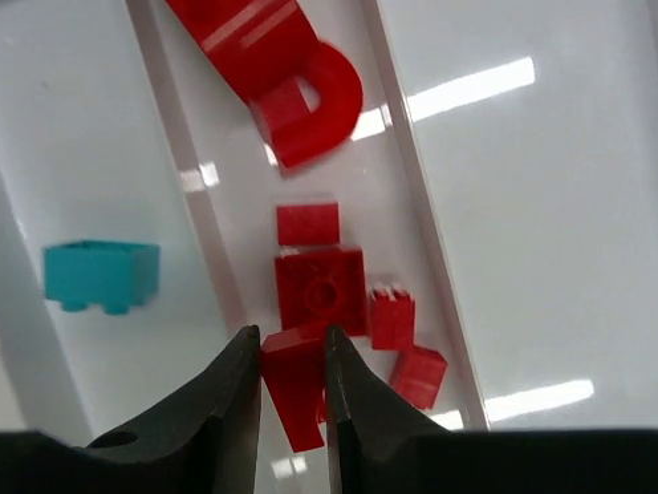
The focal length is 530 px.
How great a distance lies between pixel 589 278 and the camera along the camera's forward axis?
0.211 m

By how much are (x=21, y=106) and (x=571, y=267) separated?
0.228m

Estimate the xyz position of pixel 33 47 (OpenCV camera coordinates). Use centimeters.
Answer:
(-11.6, -7.8, 20.4)

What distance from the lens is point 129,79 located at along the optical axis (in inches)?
8.04

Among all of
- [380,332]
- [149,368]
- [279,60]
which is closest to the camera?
[279,60]

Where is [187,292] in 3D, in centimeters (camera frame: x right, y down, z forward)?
(-5.8, 1.9, 21.3)

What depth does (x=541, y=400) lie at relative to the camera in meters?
0.216

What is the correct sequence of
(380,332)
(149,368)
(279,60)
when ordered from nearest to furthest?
(279,60) → (380,332) → (149,368)

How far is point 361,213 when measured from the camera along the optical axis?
8.20 inches

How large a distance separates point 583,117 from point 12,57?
0.733ft

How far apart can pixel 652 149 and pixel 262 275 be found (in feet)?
0.522

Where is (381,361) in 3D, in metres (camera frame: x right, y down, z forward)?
(0.021, 0.047, 0.213)

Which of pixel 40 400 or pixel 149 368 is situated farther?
pixel 149 368

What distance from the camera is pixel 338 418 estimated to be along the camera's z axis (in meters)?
0.082

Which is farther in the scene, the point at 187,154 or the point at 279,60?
the point at 187,154

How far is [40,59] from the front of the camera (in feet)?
0.669

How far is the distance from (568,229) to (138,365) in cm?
18.4

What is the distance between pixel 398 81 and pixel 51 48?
0.136 m

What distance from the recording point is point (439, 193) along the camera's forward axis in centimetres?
20.8

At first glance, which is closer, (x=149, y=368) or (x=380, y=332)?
(x=380, y=332)

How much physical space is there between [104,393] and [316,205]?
0.122m

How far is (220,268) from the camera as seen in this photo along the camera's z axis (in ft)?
0.693

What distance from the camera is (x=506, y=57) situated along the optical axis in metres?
0.202
